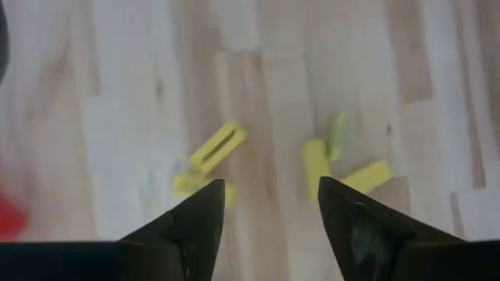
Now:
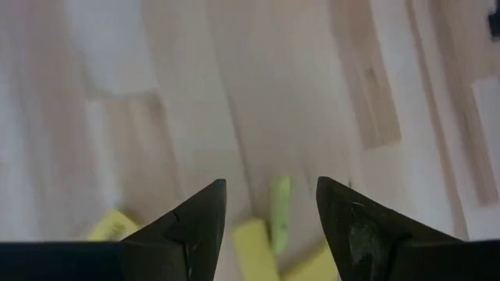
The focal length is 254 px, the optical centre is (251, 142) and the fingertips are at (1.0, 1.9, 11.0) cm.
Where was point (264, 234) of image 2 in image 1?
[323, 148]
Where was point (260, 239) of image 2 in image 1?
[320, 151]
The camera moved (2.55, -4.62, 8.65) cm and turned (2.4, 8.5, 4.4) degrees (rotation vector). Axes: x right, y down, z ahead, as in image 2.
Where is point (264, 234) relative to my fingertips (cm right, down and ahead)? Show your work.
In image 1: (323, 148)
Lens distortion: small
Without the rotation = (323, 148) rotated by (-2.4, -8.5, -4.4) degrees = (284, 154)
Parallax in y = 154 - 234 = -80 px
Pixels from centre = 154 - 142 = 12 px
Depth = (focal length · move down - pixels from centre · move ahead) / parallax = (254 · (-4.62) - 12 · 8.65) / (-80) = (-1173.48 - 103.8) / (-80) = -1277.28 / (-80) = 16.0 cm
Right of the camera = (x - centre x) · depth / focal length = (264 - 251) · 16.0 / 254 = 0.8 cm
Down from the camera = (y - centre y) · depth / focal length = (234 - 142) · 16.0 / 254 = 5.8 cm
From the fingertips = (right, down, depth) - fingertips = (0.8, 5.8, 16.0) - (1.0, 1.9, 11.0) = (-0.2, 3.9, 5.0) cm
Is that point where the fingertips would close? no
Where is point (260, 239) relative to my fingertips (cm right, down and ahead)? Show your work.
In image 1: (320, 151)
Lens distortion: small
Without the rotation = (320, 151) rotated by (-2.4, -8.5, -4.4) degrees = (282, 158)
Parallax in y = 158 - 239 = -81 px
Pixels from centre = 158 - 142 = 16 px
Depth = (focal length · move down - pixels from centre · move ahead) / parallax = (254 · (-4.62) - 16 · 8.65) / (-81) = (-1173.48 - 138.4) / (-81) = -1311.88 / (-81) = 16.2 cm
Right of the camera = (x - centre x) · depth / focal length = (260 - 251) · 16.2 / 254 = 0.6 cm
Down from the camera = (y - centre y) · depth / focal length = (239 - 142) · 16.2 / 254 = 6.2 cm
From the fingertips = (right, down, depth) - fingertips = (0.6, 6.2, 16.2) - (1.0, 1.9, 11.0) = (-0.4, 4.3, 5.2) cm
Is that point where the fingertips would close? no
